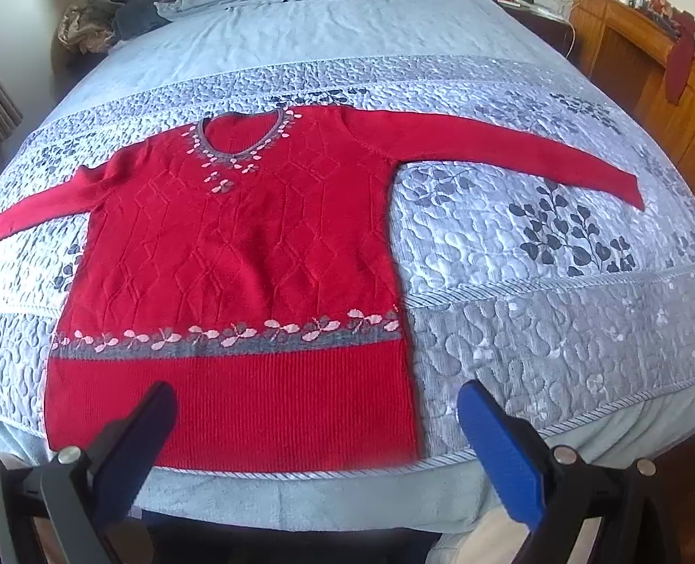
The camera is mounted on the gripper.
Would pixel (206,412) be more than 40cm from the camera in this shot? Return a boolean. False
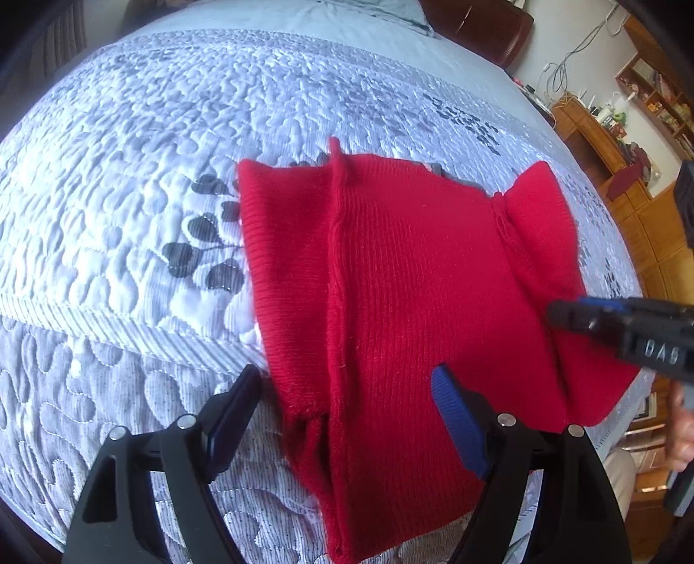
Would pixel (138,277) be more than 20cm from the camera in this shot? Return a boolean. False
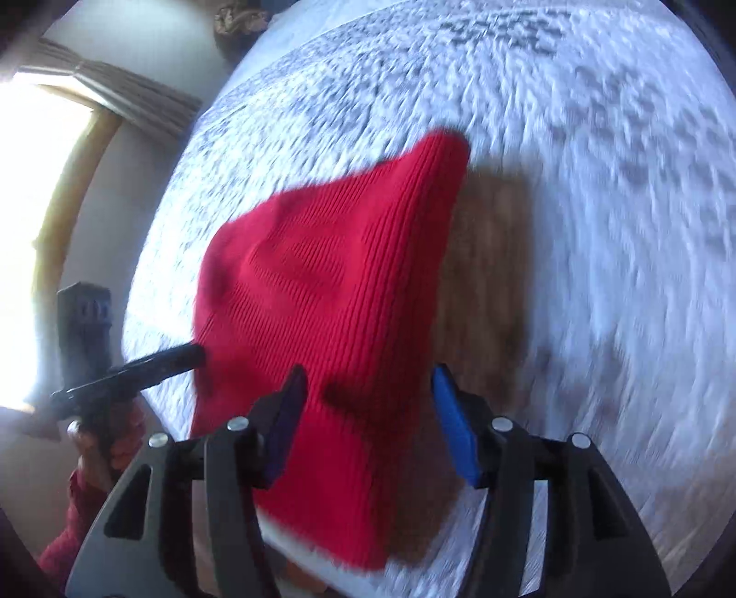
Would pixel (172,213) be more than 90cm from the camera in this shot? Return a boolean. False
